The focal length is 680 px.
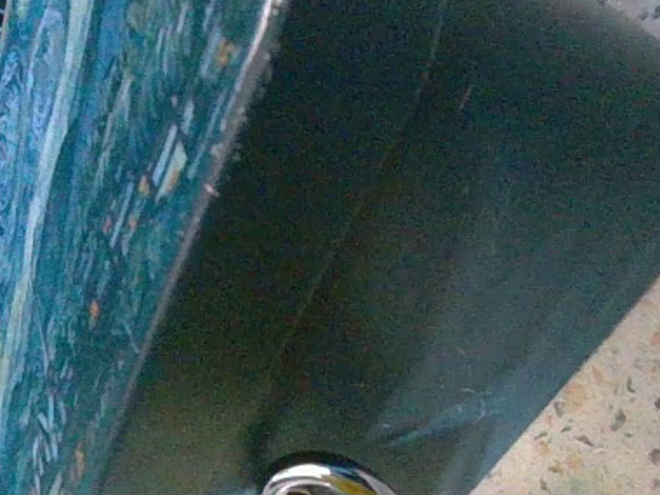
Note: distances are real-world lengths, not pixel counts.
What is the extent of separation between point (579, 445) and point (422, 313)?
0.159 ft

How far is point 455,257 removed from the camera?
7.5cm

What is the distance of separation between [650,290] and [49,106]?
97 mm

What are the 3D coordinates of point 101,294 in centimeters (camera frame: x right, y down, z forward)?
(-2.5, 0.5, 7.8)

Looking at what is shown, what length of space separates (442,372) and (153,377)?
0.04 metres

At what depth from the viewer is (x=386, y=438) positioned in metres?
0.10

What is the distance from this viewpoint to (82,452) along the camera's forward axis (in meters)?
0.08

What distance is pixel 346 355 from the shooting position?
0.259ft

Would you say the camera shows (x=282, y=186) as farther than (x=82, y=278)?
No

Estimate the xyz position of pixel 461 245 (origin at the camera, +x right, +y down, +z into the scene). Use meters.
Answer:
(0.014, 0.000, 0.074)

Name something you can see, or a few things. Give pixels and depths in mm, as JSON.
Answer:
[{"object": "padlock", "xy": [316, 468], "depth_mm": 88}]

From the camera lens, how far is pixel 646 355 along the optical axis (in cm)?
10.0

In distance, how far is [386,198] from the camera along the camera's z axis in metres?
0.06

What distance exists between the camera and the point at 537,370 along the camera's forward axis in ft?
0.34

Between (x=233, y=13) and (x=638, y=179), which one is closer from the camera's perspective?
(x=233, y=13)

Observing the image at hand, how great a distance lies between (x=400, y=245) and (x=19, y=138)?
0.09 m

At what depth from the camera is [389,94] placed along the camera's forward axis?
5.6 centimetres

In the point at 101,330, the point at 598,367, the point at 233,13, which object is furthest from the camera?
the point at 598,367
